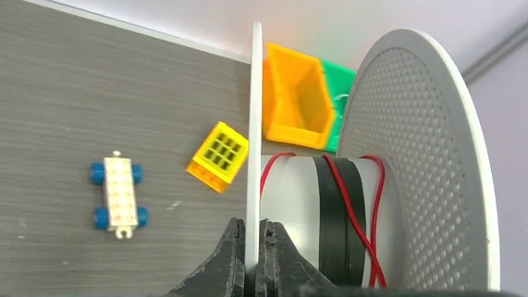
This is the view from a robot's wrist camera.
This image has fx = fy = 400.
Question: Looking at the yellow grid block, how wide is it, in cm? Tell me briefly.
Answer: About 6.7 cm, judging by the image.

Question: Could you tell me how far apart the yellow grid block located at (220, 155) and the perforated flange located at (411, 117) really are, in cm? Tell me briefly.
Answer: I get 46.6 cm.

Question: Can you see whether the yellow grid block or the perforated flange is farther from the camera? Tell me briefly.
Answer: The yellow grid block.

